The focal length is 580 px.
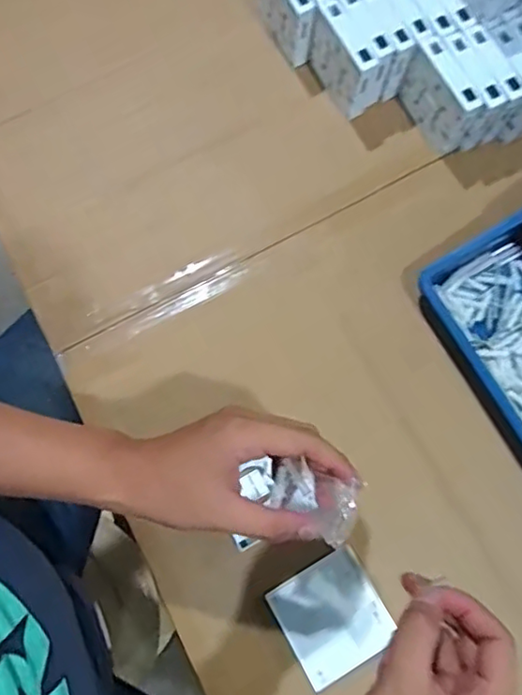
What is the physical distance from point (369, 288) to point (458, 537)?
25.3 centimetres

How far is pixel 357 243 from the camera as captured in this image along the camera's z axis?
601mm

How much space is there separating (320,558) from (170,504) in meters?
0.199

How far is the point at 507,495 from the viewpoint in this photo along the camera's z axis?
1.864 feet

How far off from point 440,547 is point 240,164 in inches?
17.17

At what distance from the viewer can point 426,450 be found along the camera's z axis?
1.978 ft

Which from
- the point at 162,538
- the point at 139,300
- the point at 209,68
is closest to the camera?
the point at 162,538

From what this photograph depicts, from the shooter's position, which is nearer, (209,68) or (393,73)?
(393,73)

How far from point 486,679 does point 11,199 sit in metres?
0.619

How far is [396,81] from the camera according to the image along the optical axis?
1.991 ft

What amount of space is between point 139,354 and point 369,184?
29.9cm

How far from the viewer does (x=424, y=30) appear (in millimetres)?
551

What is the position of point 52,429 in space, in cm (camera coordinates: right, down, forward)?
(-14.5, 5.7, 40.7)

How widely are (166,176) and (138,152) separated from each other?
0.049 m

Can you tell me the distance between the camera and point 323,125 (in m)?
0.628

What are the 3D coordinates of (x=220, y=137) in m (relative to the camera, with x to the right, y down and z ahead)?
(-0.044, -0.232, 0.629)

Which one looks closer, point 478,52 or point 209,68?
point 478,52

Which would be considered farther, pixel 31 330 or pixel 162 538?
pixel 31 330

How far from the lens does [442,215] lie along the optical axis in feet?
1.967

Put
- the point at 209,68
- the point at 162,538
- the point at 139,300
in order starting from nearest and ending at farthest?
the point at 162,538 < the point at 139,300 < the point at 209,68

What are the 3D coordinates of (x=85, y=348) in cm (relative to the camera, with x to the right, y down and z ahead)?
(-17.3, 0.1, 57.4)

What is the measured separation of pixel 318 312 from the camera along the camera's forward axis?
0.612 m

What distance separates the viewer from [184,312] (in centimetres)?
59.7
